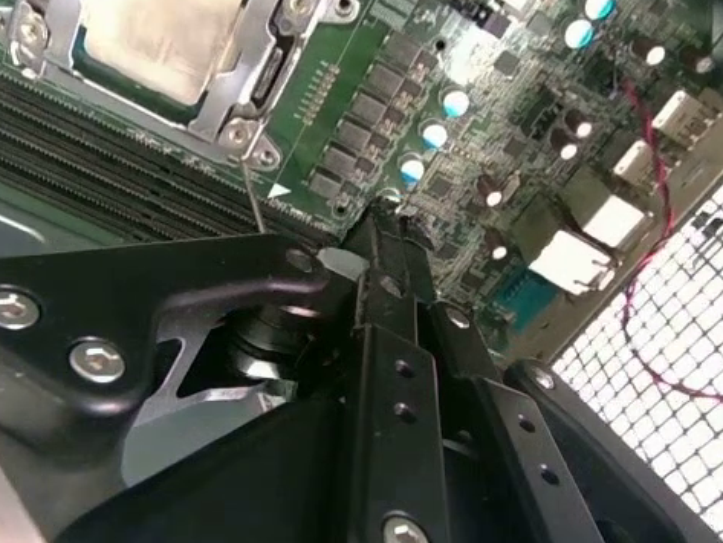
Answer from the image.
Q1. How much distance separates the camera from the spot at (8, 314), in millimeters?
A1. 68 mm

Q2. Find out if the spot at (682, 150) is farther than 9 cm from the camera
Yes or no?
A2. yes

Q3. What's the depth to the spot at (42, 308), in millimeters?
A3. 71 mm

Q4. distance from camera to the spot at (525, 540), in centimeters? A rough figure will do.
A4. 7 cm

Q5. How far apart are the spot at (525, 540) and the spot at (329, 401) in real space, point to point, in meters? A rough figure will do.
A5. 0.03 m

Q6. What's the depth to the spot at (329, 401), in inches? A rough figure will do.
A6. 3 in

